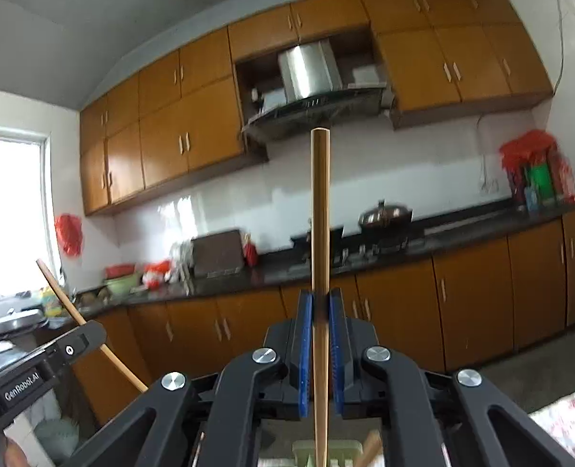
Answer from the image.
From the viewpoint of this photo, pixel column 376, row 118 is 1.74 m away.
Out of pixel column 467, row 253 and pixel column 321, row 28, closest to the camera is pixel column 467, row 253.
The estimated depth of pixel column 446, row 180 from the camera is 1.64 m.
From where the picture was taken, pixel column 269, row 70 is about 1.77 m away.
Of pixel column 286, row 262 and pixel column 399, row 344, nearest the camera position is pixel column 399, row 344.
